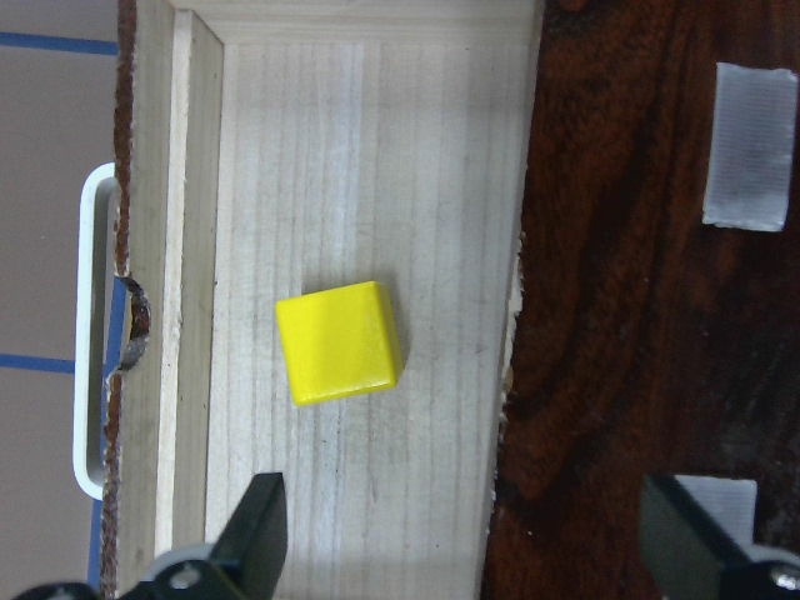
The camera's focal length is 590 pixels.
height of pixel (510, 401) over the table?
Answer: 0.0 cm
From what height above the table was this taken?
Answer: 22.4 cm
